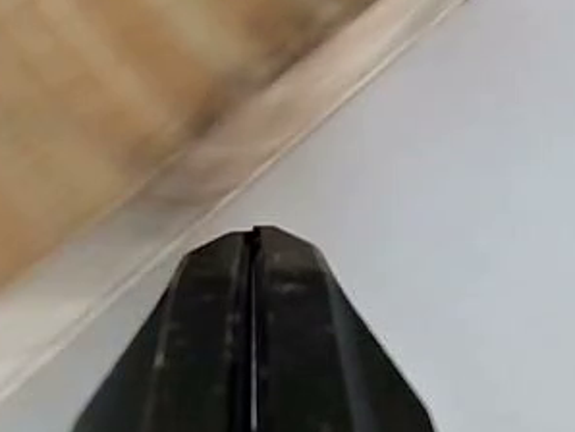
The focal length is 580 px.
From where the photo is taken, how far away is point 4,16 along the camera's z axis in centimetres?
10.3

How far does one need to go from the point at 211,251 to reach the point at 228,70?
0.037m

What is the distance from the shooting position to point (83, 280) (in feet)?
0.332

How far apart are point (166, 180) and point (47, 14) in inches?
1.55

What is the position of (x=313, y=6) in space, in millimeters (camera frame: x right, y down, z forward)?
(5, -40, 110)

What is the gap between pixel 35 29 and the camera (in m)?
0.102

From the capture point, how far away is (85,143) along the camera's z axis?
9.4cm

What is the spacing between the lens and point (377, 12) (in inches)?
4.46

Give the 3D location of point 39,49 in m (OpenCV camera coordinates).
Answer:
(-0.044, -0.029, 0.101)

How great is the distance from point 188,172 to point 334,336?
46 mm

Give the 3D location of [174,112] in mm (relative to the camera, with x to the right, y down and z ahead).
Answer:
(-19, -18, 98)

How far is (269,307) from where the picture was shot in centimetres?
7.1

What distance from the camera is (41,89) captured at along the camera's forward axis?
0.097 m

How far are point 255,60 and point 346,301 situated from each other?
50 mm

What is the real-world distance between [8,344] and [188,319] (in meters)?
0.044

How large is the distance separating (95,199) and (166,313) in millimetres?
29

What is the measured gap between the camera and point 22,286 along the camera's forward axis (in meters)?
0.087

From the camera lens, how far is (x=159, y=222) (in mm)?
107
